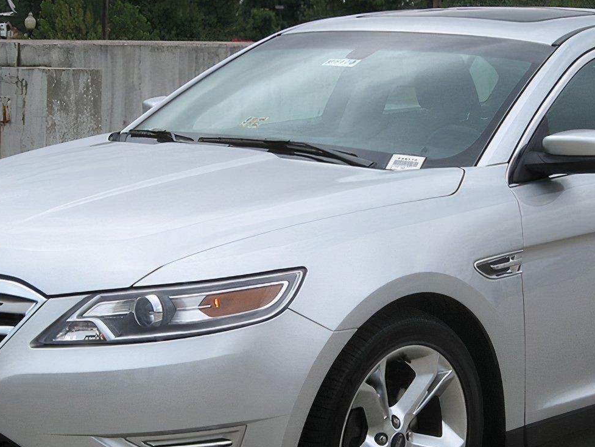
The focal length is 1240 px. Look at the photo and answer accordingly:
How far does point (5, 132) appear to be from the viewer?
7.19 meters

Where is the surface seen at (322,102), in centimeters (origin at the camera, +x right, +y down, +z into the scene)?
(9, -41, 427)

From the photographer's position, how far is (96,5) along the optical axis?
59.7 m

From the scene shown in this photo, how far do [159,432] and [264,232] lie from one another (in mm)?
574

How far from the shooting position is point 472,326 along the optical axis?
3569 mm

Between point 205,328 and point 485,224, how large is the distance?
993 mm

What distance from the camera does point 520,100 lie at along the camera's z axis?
154 inches

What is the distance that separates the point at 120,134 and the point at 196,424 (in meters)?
1.86

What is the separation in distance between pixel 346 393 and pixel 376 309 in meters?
0.23

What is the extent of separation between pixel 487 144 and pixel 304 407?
1140 millimetres

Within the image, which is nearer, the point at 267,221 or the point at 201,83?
the point at 267,221

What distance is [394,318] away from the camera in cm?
331

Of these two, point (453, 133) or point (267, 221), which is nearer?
point (267, 221)

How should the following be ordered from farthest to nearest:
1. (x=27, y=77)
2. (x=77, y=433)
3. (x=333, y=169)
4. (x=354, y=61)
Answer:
(x=27, y=77) → (x=354, y=61) → (x=333, y=169) → (x=77, y=433)

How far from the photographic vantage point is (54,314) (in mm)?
2992

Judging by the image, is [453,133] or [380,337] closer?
[380,337]

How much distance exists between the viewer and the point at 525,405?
3.74m

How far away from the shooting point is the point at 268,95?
4.47 metres

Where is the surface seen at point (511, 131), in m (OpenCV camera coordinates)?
(0.66, -0.28, 3.83)

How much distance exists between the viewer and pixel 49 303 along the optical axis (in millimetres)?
3005

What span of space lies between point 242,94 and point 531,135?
1193 millimetres

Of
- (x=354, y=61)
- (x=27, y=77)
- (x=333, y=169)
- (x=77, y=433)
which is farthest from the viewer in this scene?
(x=27, y=77)

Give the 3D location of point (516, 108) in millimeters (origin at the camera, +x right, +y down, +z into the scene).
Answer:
(687, -362, 3892)
